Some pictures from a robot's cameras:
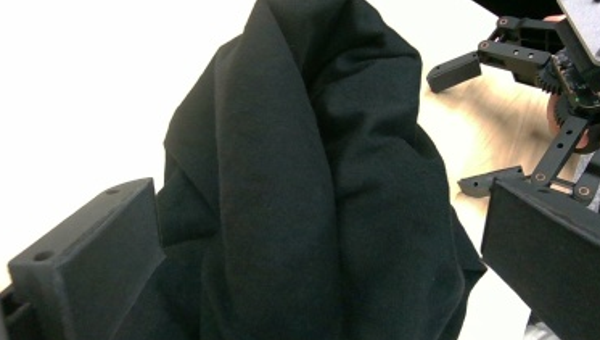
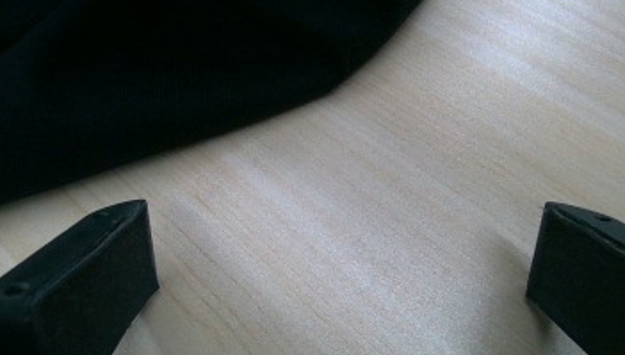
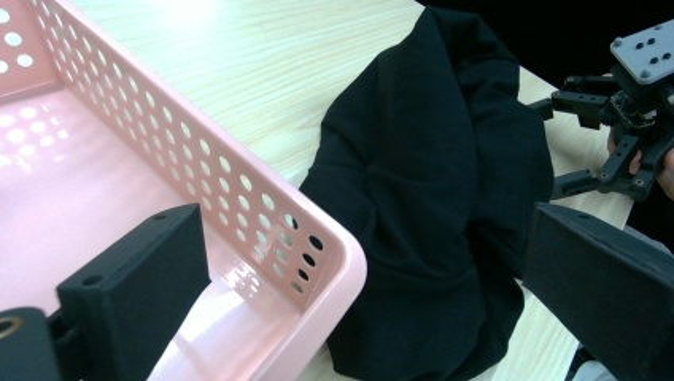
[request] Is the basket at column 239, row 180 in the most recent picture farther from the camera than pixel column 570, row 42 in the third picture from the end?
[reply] no
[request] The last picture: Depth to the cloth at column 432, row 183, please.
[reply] 17.1 cm
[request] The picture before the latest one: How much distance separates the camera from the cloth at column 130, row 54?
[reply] 14.8 cm
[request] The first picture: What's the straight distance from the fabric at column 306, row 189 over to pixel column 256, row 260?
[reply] 3.0 cm
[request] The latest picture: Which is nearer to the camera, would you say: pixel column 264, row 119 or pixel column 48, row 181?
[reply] pixel column 48, row 181
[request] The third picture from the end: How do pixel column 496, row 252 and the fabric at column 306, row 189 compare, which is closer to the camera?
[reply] pixel column 496, row 252
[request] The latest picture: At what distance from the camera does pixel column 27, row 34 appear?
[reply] 23.5 cm
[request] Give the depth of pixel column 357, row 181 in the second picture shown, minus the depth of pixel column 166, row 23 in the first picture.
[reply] -13.1 cm
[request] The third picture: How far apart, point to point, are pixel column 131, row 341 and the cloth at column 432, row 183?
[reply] 14.2 cm
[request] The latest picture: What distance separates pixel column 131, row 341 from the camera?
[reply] 6.2 cm
